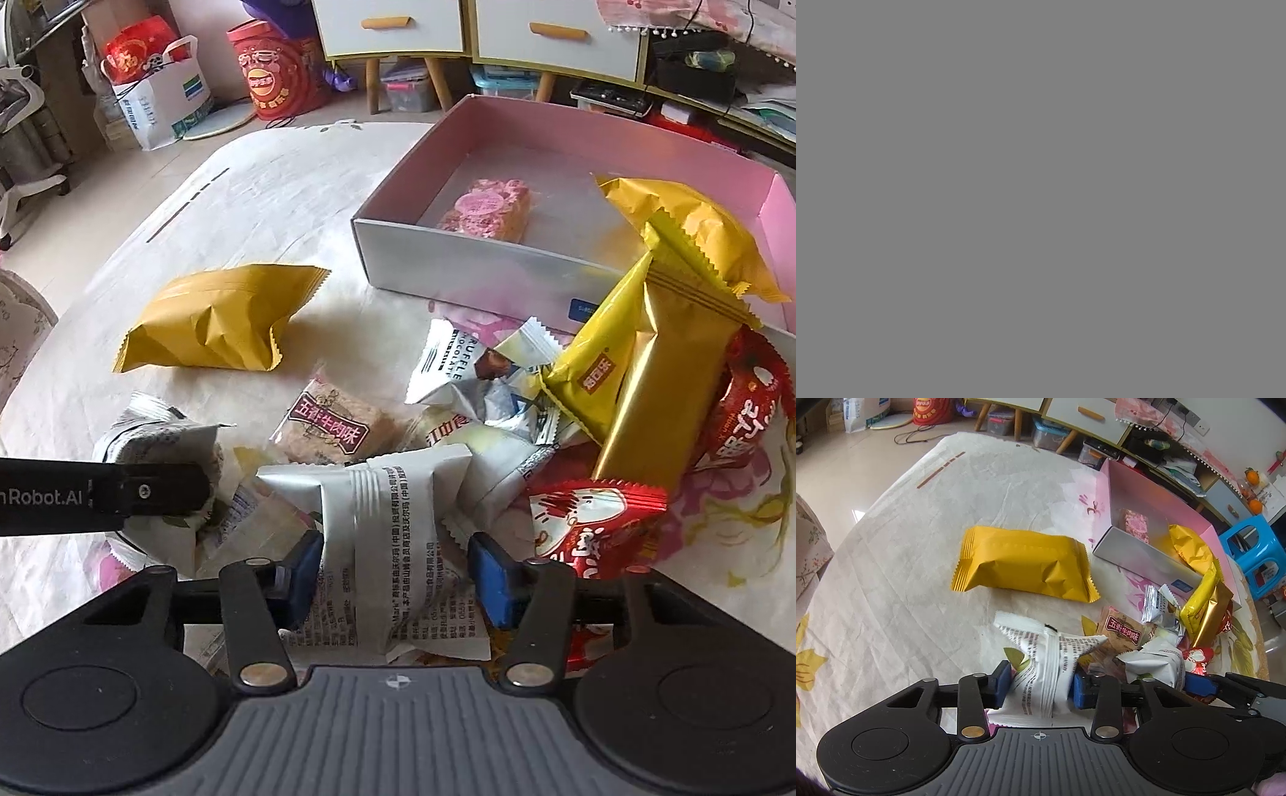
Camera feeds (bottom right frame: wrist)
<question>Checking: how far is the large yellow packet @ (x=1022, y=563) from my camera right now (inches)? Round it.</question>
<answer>7 inches</answer>
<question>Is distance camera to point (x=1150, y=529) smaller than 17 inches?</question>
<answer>yes</answer>
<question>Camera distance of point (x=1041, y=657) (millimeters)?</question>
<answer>129 millimeters</answer>
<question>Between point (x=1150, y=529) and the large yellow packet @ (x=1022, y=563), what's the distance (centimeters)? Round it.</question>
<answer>26 centimeters</answer>
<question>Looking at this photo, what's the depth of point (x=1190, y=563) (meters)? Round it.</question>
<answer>0.29 meters</answer>
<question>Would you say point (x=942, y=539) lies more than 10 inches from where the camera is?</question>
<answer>no</answer>
